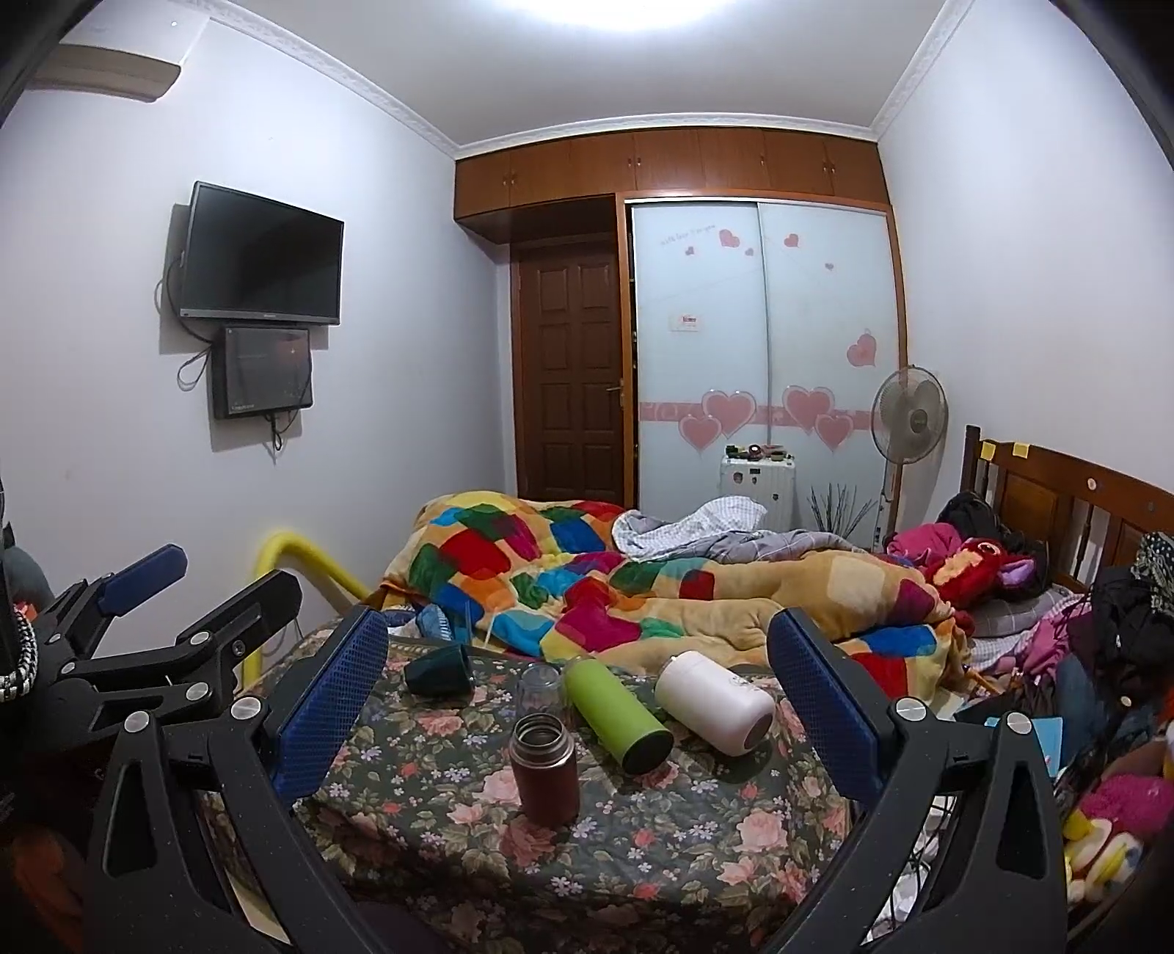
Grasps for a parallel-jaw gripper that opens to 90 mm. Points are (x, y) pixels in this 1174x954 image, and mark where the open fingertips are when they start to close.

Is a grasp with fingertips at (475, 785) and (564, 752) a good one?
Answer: No

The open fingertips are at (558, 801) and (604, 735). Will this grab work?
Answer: No

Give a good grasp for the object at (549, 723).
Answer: [[499, 760], [586, 749]]

